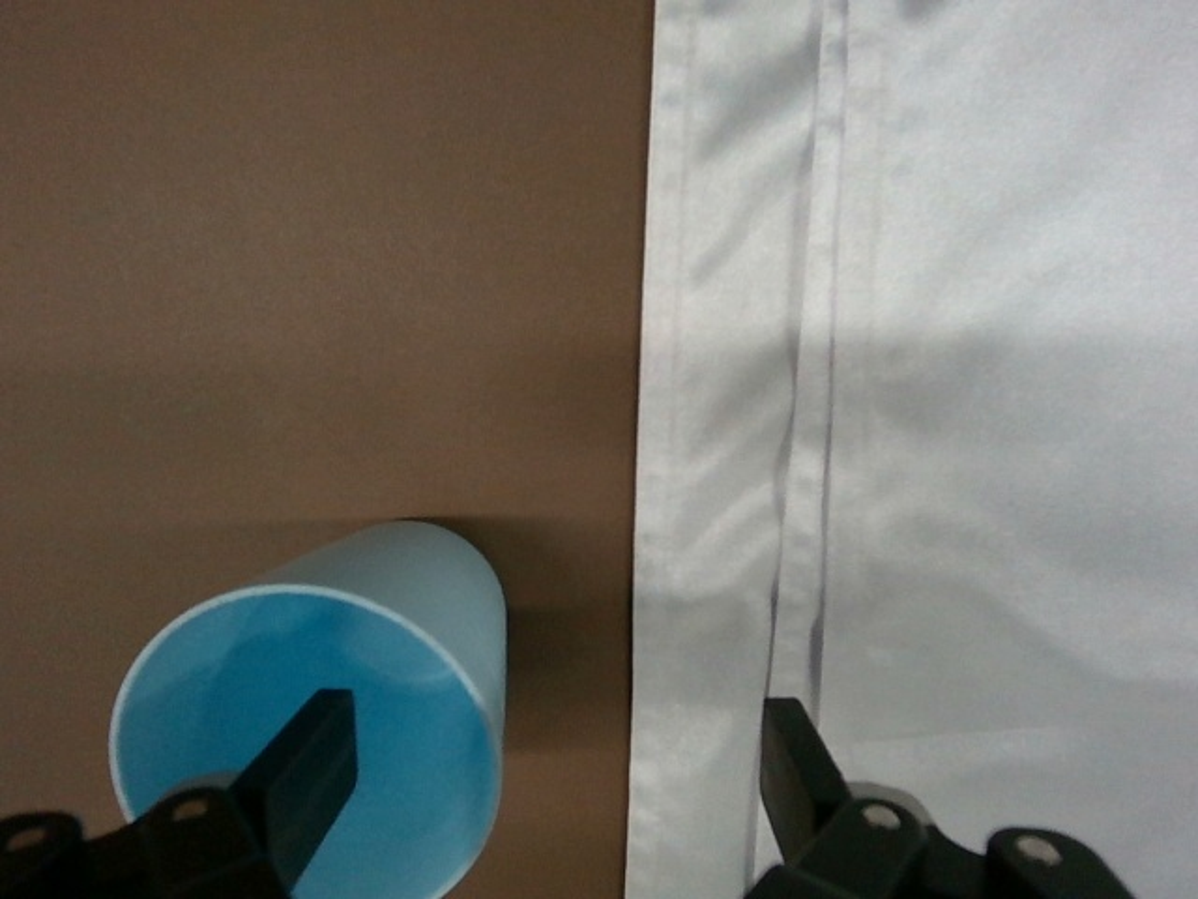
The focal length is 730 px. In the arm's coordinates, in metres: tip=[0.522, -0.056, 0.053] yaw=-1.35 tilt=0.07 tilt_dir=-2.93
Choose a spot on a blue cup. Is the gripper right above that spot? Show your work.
Blue cup: pixel (433, 600)
Spot straight below the gripper: (571, 630)
Gap right in the picture ~ -0.026 m
Gap up in the picture ~ 0.032 m
Picture right, in the arm's axes = (cos(yaw), sin(yaw)) = (cos(-1.35), sin(-1.35)) = (0.219, -0.976)
Picture up, in the arm's axes = (-sin(yaw), cos(yaw)) = (0.976, 0.219)
Move = gap right * picture right + gap up * picture up = -0.026 * (0.219, -0.976) + 0.032 * (0.976, 0.219) = (0.026, 0.032) m
Target = tip + move = (0.522, -0.056) + (0.026, 0.032) = (0.548, -0.024) m
Length of the move = sqrt(0.026**2 + 0.032**2) = 0.041 m
Lined up (within 0.02 m)? 0.041 >= 0.02, so no
